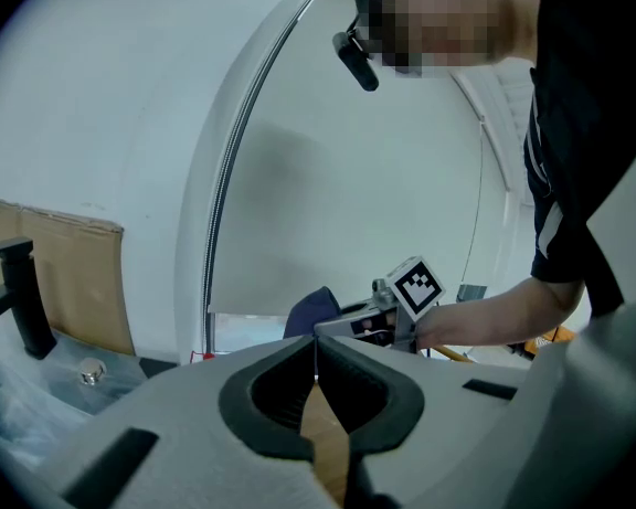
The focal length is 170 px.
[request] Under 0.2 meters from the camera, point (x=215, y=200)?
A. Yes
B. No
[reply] B.
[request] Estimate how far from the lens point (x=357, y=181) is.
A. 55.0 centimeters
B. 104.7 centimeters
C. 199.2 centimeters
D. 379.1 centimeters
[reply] A.
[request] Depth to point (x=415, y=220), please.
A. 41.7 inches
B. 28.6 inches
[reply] B.
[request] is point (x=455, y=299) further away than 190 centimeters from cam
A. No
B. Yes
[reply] A.
